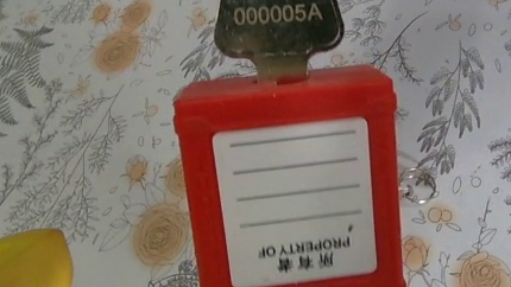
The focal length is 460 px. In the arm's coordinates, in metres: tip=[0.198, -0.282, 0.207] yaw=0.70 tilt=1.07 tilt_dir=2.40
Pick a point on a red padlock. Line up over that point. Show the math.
Red padlock: at (285, 197)
Where the gripper would land: (300, 248)
Offset right in the image ~ 0.002 m
Offset up in the image ~ 0.004 m
Image right, in the arm's axes = (cos(yaw), sin(yaw)) = (cos(0.70), sin(0.70)) = (0.765, 0.644)
Image up, in the arm's axes = (-sin(yaw), cos(yaw)) = (-0.644, 0.765)
Move = offset right * image right + offset up * image up = 0.002 * (0.765, 0.644) + 0.004 * (-0.644, 0.765) = (-0.001, 0.004) m
New position = tip + move = (0.198, -0.282) + (-0.001, 0.004) = (0.197, -0.278) m
Length of the move = sqrt((-0.001)**2 + 0.004**2) = 0.004 m
Lined up before the move (within 0.02 m)? 0.004 < 0.02, so yes
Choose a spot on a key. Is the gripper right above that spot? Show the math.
Key: at (278, 13)
Where the gripper would land: (300, 248)
Offset right in the image ~ 0.005 m (measured parallel to the ground, though from here the point appears left of the landing spot)
Offset up in the image ~ 0.032 m
Image right, in the arm's axes = (cos(yaw), sin(yaw)) = (cos(0.70), sin(0.70)) = (0.765, 0.644)
Image up, in the arm's axes = (-sin(yaw), cos(yaw)) = (-0.644, 0.765)
Move = offset right * image right + offset up * image up = 0.005 * (0.765, 0.644) + 0.032 * (-0.644, 0.765) = (-0.017, 0.028) m
New position = tip + move = (0.198, -0.282) + (-0.017, 0.028) = (0.181, -0.254) m
Length of the move = sqrt((-0.017)**2 + 0.028**2) = 0.033 m
Lined up (within 0.02 m)? 0.033 >= 0.02, so no
